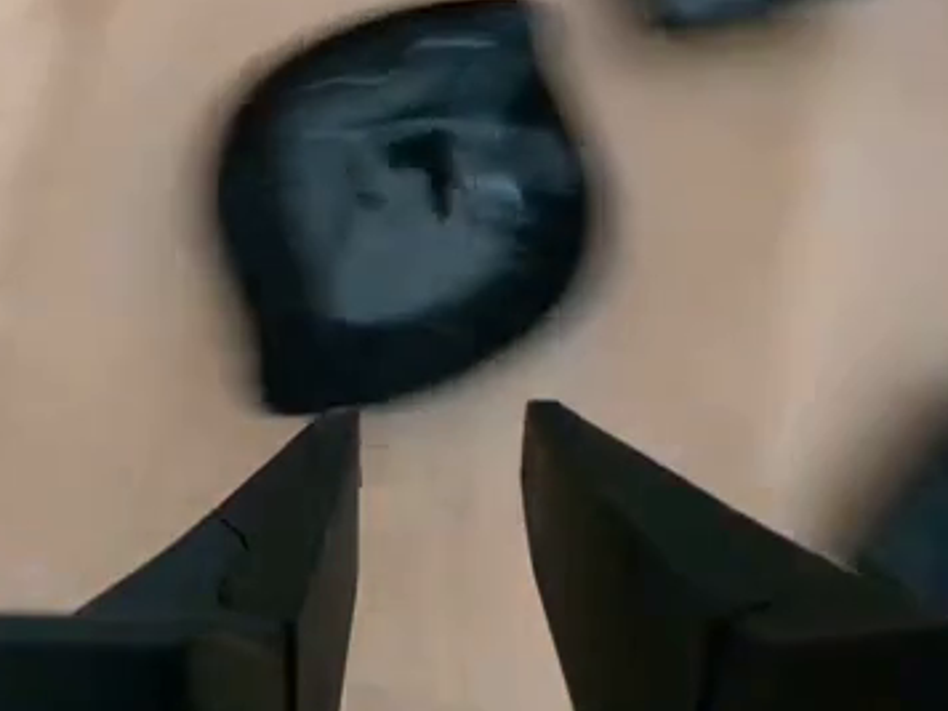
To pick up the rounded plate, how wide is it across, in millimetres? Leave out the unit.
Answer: 86
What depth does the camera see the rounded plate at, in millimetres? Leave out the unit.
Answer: 197
